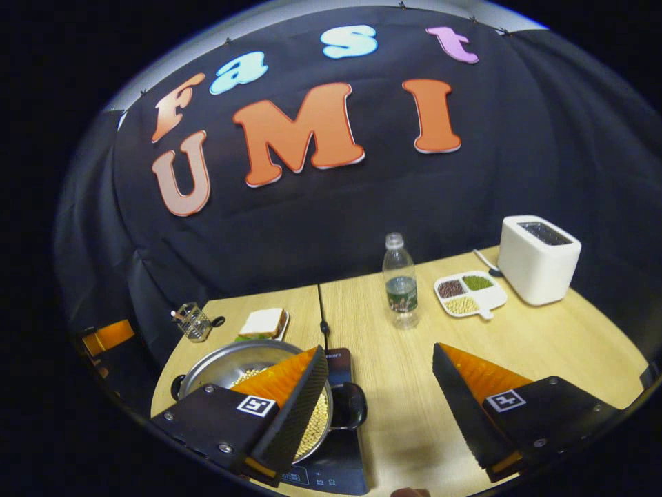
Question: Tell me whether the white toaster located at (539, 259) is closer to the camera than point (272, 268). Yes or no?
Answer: yes

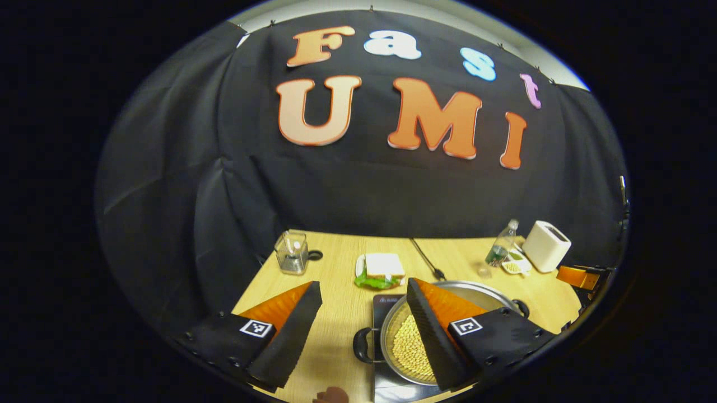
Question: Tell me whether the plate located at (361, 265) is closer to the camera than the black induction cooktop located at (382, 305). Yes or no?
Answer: no

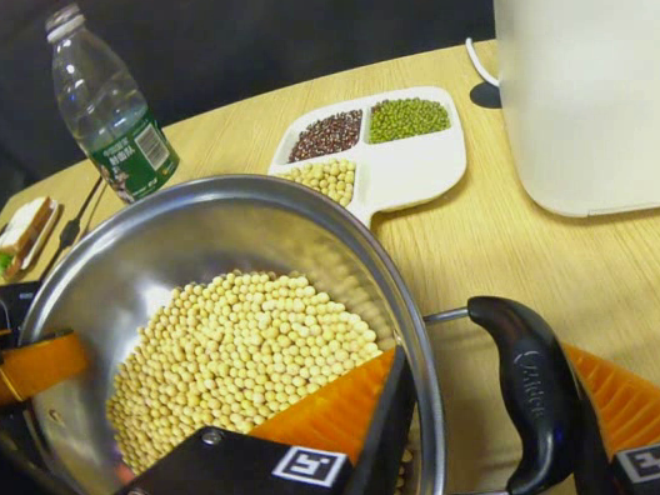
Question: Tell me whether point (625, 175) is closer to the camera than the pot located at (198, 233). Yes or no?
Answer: yes

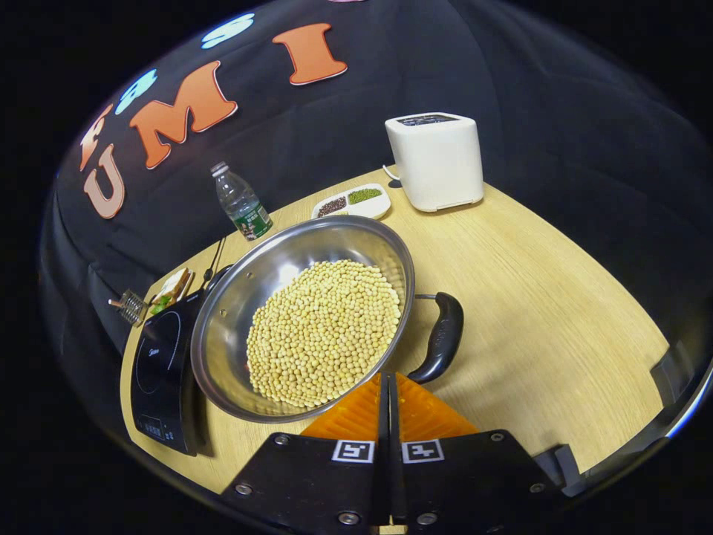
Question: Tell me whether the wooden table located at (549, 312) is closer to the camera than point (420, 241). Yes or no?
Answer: yes

